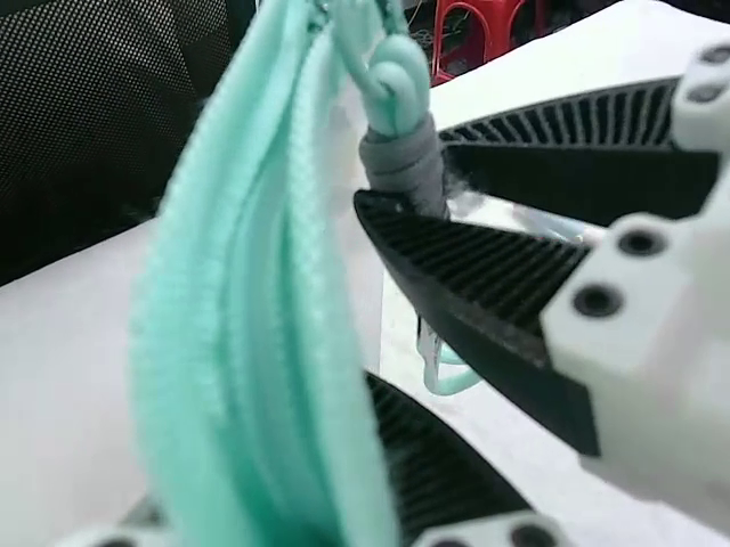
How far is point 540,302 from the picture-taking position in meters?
0.08

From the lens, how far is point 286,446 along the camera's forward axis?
0.08 m

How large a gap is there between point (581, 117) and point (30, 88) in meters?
0.47

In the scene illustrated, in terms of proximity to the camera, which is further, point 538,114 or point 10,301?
point 10,301

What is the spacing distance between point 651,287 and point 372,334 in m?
0.23

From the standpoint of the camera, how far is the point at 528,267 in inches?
3.48

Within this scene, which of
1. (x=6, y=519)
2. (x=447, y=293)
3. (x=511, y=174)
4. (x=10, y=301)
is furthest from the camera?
(x=10, y=301)

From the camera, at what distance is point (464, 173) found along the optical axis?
0.429 ft

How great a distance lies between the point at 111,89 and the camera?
1.547 ft

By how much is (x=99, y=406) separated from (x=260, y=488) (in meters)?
0.25

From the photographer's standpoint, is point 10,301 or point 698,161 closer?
point 698,161

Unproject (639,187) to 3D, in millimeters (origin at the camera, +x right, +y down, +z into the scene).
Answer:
(57, -18, 107)

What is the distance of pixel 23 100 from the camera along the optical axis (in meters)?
0.44

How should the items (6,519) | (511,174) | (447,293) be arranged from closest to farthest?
1. (447,293)
2. (511,174)
3. (6,519)

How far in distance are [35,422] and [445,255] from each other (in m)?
0.29

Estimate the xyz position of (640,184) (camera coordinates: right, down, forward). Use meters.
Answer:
(0.057, -0.019, 0.107)

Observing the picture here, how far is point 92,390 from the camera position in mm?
298

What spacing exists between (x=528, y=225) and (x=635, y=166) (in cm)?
22.4

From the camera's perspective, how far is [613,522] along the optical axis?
0.687 feet

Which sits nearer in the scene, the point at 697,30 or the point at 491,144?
the point at 491,144

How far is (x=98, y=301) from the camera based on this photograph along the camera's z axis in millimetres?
344

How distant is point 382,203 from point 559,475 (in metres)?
0.17

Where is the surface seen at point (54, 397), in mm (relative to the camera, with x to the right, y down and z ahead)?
(-181, 70, 300)
